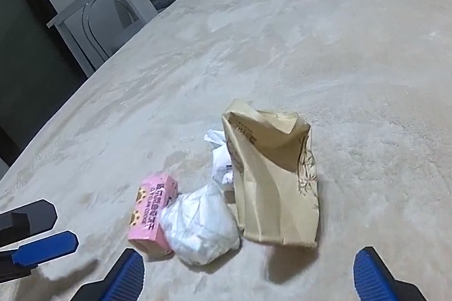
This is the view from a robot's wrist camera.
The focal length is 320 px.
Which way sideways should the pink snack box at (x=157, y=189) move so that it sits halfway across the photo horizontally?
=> right
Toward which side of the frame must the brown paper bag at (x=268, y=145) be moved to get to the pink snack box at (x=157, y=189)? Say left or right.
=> left
